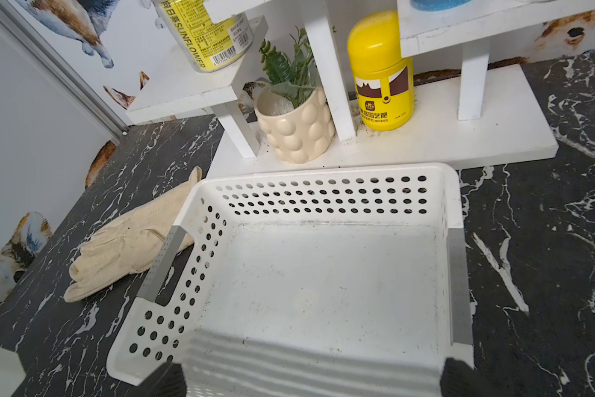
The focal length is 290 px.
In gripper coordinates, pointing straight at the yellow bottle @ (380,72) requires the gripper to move up.
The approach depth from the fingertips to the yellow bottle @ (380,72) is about 11.8 inches.
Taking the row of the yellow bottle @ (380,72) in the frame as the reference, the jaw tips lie below it.
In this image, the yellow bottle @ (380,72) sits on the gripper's right.
